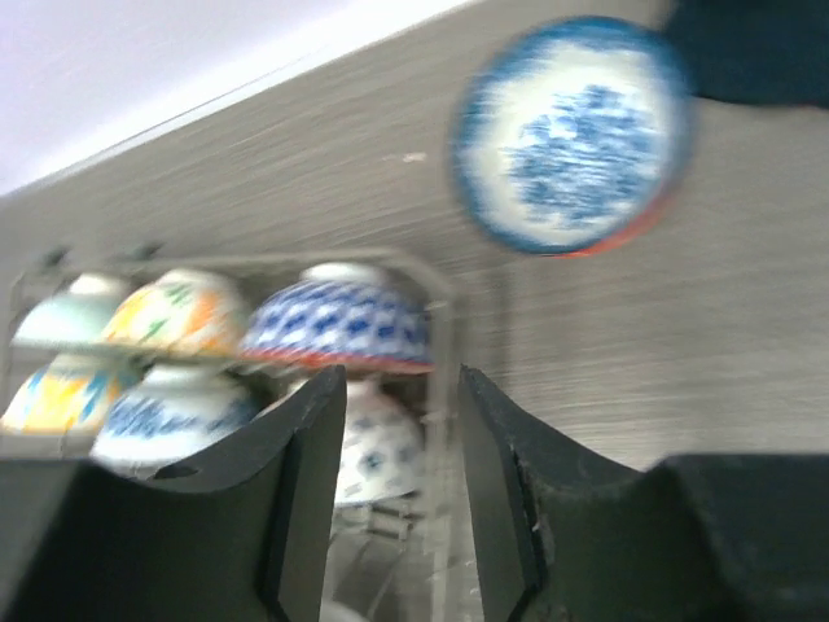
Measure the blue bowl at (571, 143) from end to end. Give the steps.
Actual size ≈ 11.0 cm
Opposite edges: (505, 50), (639, 216)
Size in the image = √((639 − 505)² + (216 − 50)²) = 213 px
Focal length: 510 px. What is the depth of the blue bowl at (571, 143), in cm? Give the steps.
Depth = focal length × actual size / size in the image = 510 × 11.0 / 213 = 26.3 cm
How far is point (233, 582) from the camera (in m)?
0.063
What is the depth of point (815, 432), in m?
0.257
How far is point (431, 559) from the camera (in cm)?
34.5
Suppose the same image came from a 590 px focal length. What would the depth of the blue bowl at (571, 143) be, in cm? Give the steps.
Depth = focal length × actual size / size in the image = 590 × 11.0 / 213 = 30.5 cm
